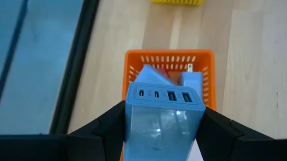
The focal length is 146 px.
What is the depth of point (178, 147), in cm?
9.0
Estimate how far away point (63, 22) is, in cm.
117.1
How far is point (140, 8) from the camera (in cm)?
26.5
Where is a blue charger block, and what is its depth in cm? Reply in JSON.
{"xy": [163, 117], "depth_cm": 8.1}
